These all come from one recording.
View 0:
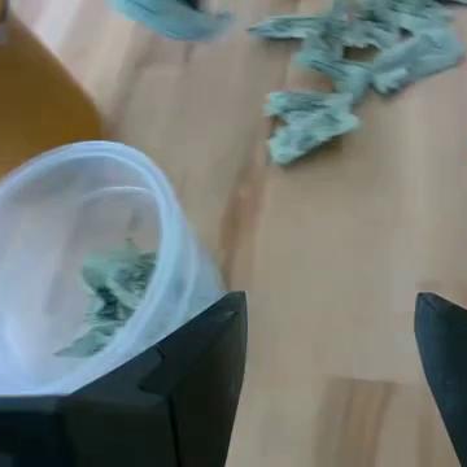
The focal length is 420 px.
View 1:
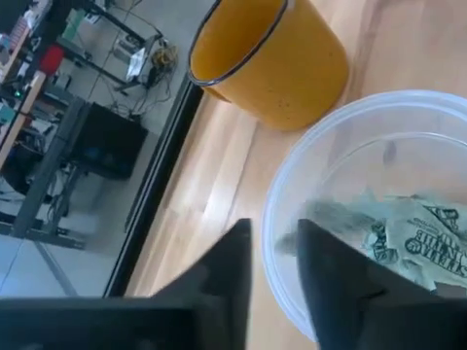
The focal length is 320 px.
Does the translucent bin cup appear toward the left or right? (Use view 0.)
Left.

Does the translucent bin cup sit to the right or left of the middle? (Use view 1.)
Right.

